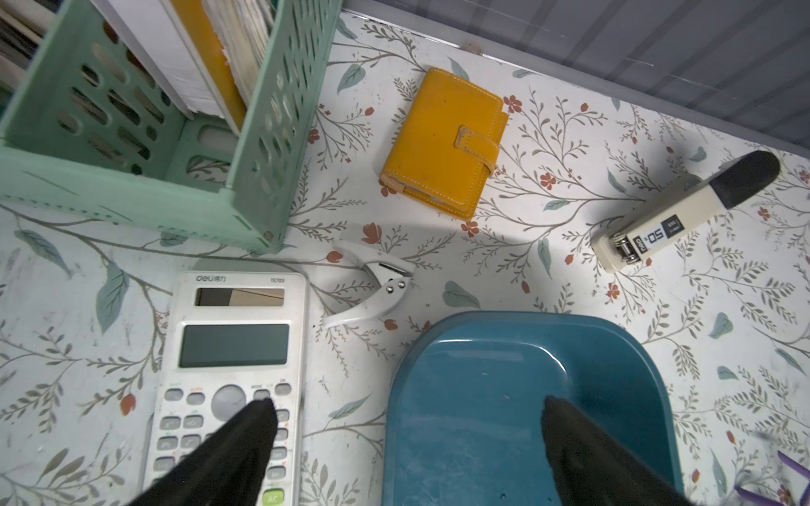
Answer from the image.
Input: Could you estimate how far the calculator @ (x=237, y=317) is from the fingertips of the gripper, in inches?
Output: approximately 5.0 in
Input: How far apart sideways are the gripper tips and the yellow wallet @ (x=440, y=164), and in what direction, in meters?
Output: right 0.027 m
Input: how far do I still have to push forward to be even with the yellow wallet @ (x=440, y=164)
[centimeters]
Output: approximately 15.6 cm
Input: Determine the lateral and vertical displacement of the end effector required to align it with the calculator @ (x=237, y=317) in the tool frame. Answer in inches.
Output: left 4.0 in, then down 0.9 in
